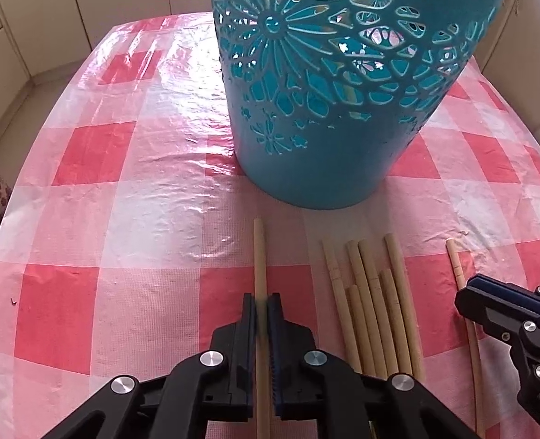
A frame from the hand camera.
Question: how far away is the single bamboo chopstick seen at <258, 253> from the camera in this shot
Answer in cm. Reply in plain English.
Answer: The picture puts the single bamboo chopstick seen at <258, 253> at a depth of 14.0 cm.

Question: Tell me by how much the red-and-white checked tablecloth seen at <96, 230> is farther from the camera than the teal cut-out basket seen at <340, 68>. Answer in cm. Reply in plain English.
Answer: The additional distance from the camera to the red-and-white checked tablecloth seen at <96, 230>, beyond the teal cut-out basket seen at <340, 68>, is 6.2 cm.

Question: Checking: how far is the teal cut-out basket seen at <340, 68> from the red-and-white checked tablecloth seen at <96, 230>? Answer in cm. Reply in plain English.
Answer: The teal cut-out basket seen at <340, 68> and the red-and-white checked tablecloth seen at <96, 230> sit about 14.3 cm from each other.

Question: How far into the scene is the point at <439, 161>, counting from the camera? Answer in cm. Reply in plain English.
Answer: In camera coordinates, the point at <439, 161> has a depth of 18.7 cm.

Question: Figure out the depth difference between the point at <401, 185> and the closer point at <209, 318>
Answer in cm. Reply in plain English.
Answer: In this image, the point at <401, 185> is behind the point at <209, 318> by roughly 4.9 cm.

